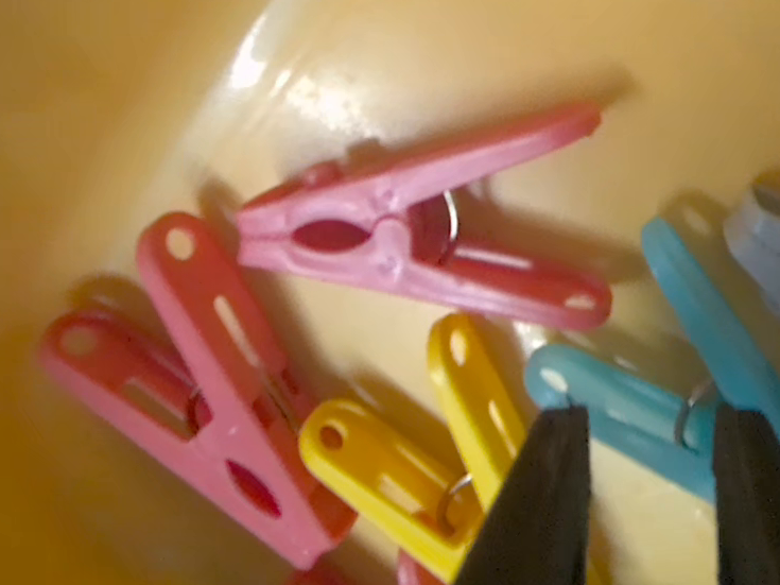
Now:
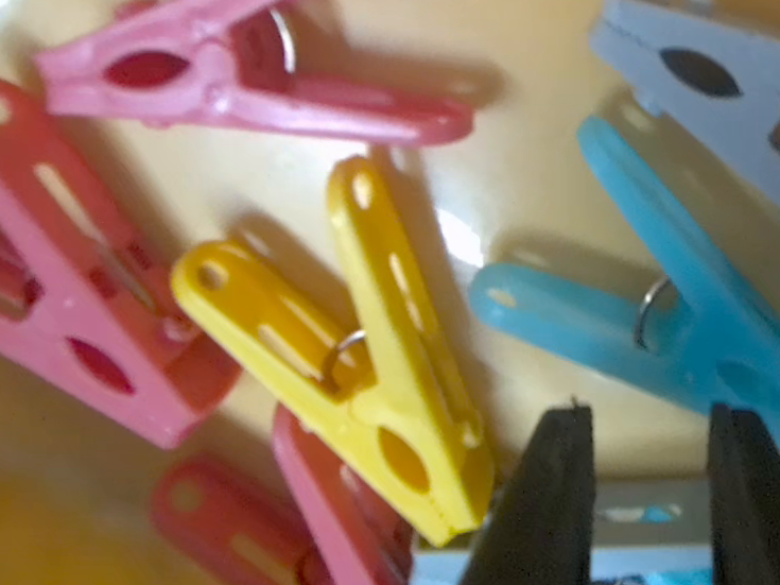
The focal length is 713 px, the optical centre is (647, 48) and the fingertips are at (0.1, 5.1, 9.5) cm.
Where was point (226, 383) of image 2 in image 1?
[352, 518]
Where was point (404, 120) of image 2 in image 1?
[551, 301]
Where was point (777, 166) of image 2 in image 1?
out of view
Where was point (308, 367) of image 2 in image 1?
[423, 509]
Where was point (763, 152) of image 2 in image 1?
out of view
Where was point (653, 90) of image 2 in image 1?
out of view
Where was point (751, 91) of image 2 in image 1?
out of view
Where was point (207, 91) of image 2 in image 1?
[382, 261]
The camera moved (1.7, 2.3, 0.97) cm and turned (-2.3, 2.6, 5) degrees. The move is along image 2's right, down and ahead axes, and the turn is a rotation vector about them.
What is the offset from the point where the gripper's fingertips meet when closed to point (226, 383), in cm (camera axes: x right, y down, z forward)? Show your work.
Match in image 1: (352, 518)
Lens distortion: small
With the camera's turn undone = (352, 518) rotated by (2.3, -2.6, -5) degrees = (363, 511)
Disparity in x = 363 − 226 = 137 px
Pixels from centre = 363 − 647 = -284 px
Depth = (focal length × move right − pixels from centre × move ahead) ÷ disparity = (713 × 1.7 − (-284) × 0.97) ÷ 137 = (1212.1 − (-275.48)) ÷ 137 = 1487.58 ÷ 137 = 10.9 cm
Right of the camera ≈ -6.5 cm
Down from the camera ≈ 4.7 cm
Offset = (right, down, depth) − fingertips = (-6.5, 4.7, 10.9) − (0.1, 5.1, 9.5) = (-6.6, -0.4, 1.4) cm
Would the fingertips close on that exact spot? no
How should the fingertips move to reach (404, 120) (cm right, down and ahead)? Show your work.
Match in image 1: (551, 301)
Lens distortion: small, but non-square pixels can throw off triangulation
Depth ≈ 9.9 cm
Right of the camera = (x − centre x) × depth ÷ focal length = (404 − 647) × 9.9 ÷ 713 = -3.4 cm
Down from the camera = (y − centre y) × depth ÷ focal length = (120 − 48) × 9.9 ÷ 713 = 1.0 cm
Offset = (right, down, depth) − fingertips = (-3.4, 1.0, 9.9) − (0.1, 5.1, 9.5) = (-3.5, -4.1, 0.4) cm
Would the fingertips close on that exact spot? no
